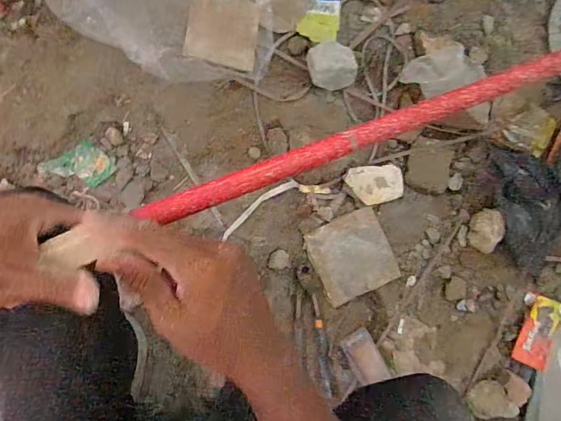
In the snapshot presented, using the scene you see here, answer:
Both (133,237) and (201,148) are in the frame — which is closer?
(133,237)

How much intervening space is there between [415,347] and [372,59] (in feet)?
1.721

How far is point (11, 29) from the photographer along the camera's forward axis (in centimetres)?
59.7

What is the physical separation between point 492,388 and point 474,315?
12.8 centimetres

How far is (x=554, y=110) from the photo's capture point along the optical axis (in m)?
0.769

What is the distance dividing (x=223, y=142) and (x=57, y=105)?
10.13 inches

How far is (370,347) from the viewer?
25.81 inches

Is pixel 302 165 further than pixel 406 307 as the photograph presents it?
No

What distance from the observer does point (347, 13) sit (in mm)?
722

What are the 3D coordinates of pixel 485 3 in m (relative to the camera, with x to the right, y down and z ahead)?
(0.391, -0.393, 0.765)

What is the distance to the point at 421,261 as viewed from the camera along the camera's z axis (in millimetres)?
721

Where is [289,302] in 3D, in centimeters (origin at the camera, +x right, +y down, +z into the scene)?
(1.6, 15.7, 66.6)

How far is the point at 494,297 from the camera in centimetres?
72.4

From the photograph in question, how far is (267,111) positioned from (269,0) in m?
0.186

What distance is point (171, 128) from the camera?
0.655 metres

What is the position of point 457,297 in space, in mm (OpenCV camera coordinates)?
(320, 158, 719)

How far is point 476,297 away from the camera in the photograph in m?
0.720

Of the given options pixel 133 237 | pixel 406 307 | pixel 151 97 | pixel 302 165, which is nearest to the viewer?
pixel 133 237

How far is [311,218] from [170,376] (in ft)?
1.328

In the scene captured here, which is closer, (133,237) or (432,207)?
(133,237)

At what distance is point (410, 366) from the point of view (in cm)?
69.4

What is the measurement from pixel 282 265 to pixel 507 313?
0.429 meters

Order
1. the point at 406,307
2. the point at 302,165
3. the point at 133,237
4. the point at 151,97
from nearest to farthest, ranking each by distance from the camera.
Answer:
the point at 133,237
the point at 302,165
the point at 151,97
the point at 406,307
